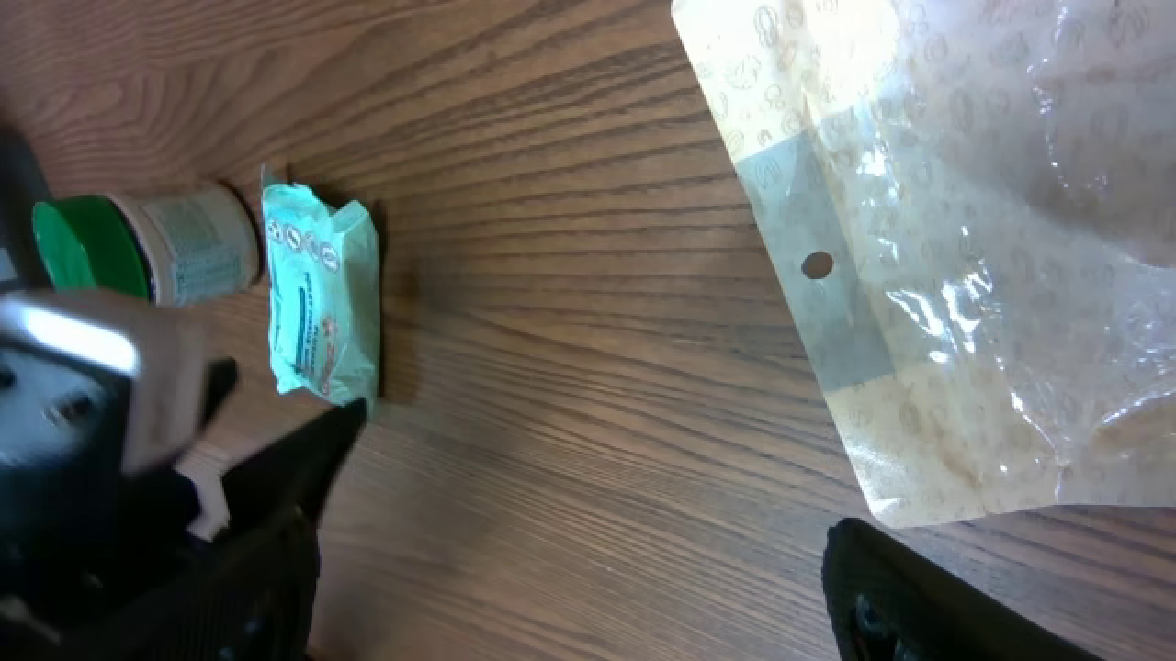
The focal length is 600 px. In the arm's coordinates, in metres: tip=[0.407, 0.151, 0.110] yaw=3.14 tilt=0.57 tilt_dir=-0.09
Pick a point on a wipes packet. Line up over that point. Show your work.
Wipes packet: at (320, 239)
Spot straight below the gripper: (786, 322)
Error right in the picture ≈ -0.210 m
Error up in the picture ≈ 0.002 m
Picture right, in the arm's axes = (cos(yaw), sin(yaw)) = (cos(3.14), sin(3.14)) = (-1.000, 0.002)
Picture up, in the arm's axes = (-sin(yaw), cos(yaw)) = (-0.002, -1.000)
Move = error right × picture right + error up × picture up = -0.210 × (-1.000, 0.002) + 0.002 × (-0.002, -1.000) = (0.210, -0.002) m
New position = tip + move = (0.407, 0.151) + (0.210, -0.002) = (0.617, 0.149) m
Length of the move = √(0.210² + (-0.002)²) = 0.210 m
Already lined up (within 0.02 m)? 0.210 ≥ 0.02, so no
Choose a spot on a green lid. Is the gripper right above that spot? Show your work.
Green lid: at (87, 248)
Spot straight below the gripper: (786, 322)
Error right in the picture ≈ -0.306 m
Error up in the picture ≈ -0.002 m
Picture right, in the arm's axes = (cos(yaw), sin(yaw)) = (cos(3.14), sin(3.14)) = (-1.000, 0.002)
Picture up, in the arm's axes = (-sin(yaw), cos(yaw)) = (-0.002, -1.000)
Move = error right × picture right + error up × picture up = -0.306 × (-1.000, 0.002) + (-0.002) × (-0.002, -1.000) = (0.306, 0.001) m
New position = tip + move = (0.407, 0.151) + (0.306, 0.001) = (0.713, 0.152) m
Length of the move = √(0.306² + 0.001²) = 0.306 m
Lined up (within 0.02 m)? 0.306 ≥ 0.02, so no
